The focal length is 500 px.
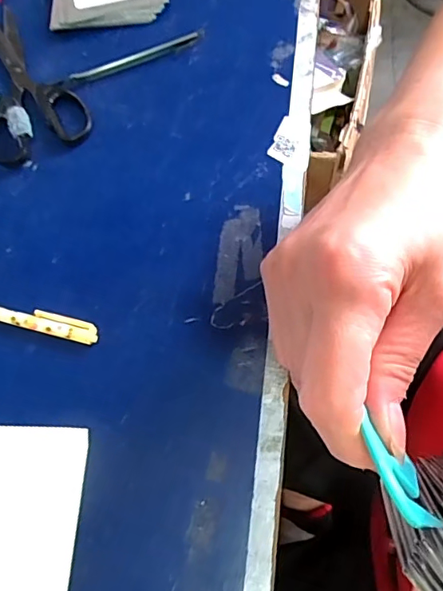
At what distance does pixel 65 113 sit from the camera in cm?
48.0

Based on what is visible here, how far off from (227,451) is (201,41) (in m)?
0.39

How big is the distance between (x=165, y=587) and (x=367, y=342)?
0.897ft

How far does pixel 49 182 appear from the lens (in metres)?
0.46

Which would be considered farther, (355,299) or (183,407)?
(183,407)

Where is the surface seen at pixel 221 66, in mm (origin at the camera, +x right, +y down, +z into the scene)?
(1, -225, 490)

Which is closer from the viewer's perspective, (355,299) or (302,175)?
(355,299)

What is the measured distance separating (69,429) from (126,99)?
305 mm

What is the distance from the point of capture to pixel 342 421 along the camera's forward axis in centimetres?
15.3

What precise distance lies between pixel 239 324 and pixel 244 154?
15.9 centimetres

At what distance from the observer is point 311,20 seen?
0.49 m

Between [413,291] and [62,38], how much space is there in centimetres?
49.4

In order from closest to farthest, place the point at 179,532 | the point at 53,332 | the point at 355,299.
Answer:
the point at 355,299 < the point at 179,532 < the point at 53,332

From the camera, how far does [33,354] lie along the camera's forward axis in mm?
409

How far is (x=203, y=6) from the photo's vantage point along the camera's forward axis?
51.7cm

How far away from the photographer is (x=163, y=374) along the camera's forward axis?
390 millimetres

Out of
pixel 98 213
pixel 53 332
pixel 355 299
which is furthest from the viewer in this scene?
pixel 98 213

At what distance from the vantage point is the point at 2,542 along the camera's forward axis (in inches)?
14.56

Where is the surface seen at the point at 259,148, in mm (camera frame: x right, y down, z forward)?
(36, -134, 451)

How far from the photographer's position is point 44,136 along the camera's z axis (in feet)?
1.56

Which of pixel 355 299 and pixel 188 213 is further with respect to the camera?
pixel 188 213

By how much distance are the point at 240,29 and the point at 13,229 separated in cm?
29.2

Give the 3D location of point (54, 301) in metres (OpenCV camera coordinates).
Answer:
(-0.133, 0.004, 0.420)
